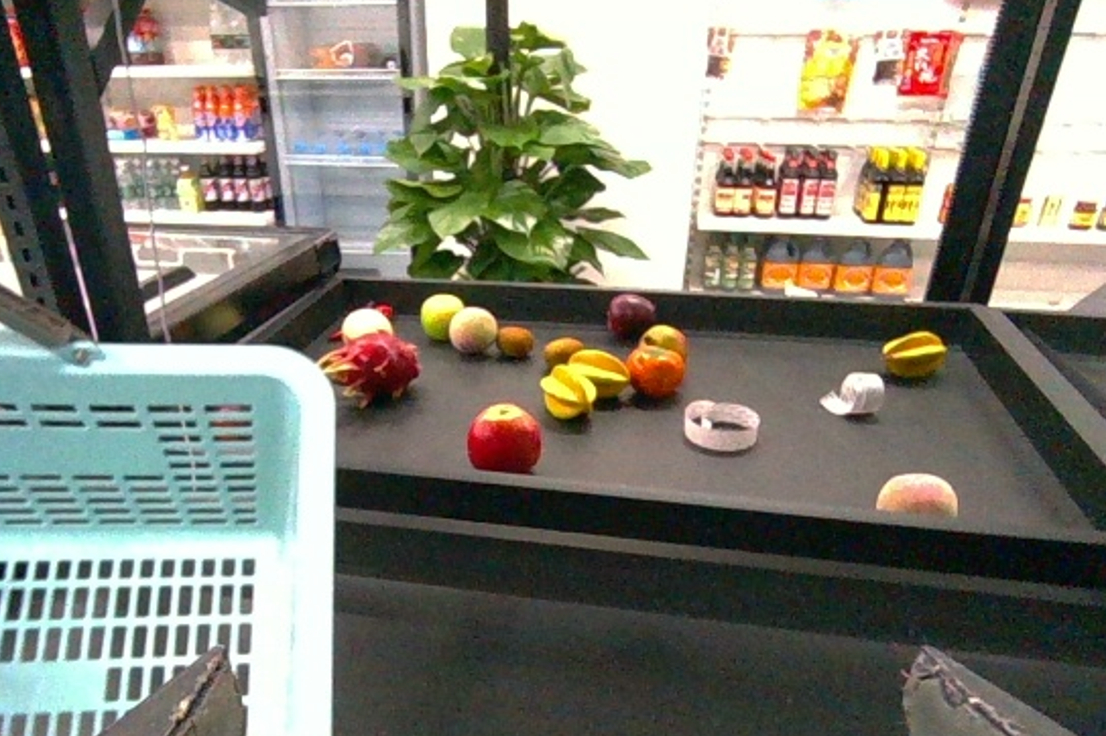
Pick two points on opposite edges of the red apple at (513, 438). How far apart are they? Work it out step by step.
Real size ≈ 9.6 cm
Opposite edges: (466, 438), (541, 438)
Size in the image = 541 − 466 = 75 px
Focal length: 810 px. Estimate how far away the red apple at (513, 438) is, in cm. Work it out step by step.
Depth = focal length × real size ÷ size in the image = 810 × 9.6 ÷ 75 = 103.7 cm
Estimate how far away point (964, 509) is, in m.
0.94
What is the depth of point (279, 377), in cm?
42.2
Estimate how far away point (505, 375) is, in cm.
129.4
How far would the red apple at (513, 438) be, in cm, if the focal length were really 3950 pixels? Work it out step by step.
Depth = focal length × real size ÷ size in the image = 3950 × 9.6 ÷ 75 = 505.6 cm
